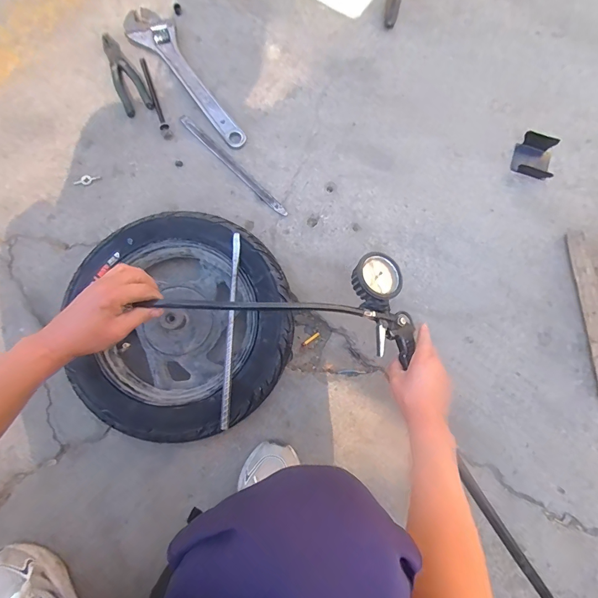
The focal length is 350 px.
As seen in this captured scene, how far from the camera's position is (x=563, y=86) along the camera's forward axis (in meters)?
0.72

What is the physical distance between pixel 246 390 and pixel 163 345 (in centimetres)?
15.8

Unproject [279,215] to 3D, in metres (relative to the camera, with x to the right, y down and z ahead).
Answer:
(-0.036, -0.157, 0.668)

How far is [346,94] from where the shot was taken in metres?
0.72

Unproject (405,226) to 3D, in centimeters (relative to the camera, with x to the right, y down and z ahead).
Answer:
(20.2, -13.8, 67.0)

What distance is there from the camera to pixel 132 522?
57.0 cm

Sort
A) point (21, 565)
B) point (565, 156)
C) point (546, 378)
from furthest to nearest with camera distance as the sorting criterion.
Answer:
point (565, 156) > point (546, 378) > point (21, 565)

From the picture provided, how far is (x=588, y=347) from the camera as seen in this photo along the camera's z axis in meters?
0.63

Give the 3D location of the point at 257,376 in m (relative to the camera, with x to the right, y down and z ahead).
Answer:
(-0.064, 0.120, 0.549)

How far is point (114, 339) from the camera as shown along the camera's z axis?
40.2 cm

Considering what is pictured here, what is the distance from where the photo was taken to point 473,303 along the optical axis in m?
0.64

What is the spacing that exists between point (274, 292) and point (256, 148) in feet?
1.02

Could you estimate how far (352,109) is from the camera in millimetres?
715

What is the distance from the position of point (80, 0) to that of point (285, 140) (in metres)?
0.57

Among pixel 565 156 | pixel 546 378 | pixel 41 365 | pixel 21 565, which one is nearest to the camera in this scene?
pixel 41 365

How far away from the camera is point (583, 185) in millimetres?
694

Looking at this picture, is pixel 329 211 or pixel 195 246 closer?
pixel 195 246

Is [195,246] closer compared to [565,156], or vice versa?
[195,246]

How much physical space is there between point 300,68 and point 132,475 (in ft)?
2.72

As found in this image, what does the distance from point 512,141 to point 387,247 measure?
340 mm

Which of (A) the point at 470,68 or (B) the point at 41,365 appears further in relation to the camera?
(A) the point at 470,68

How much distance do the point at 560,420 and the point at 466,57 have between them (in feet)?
2.38

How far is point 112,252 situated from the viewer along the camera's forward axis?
57.4 centimetres
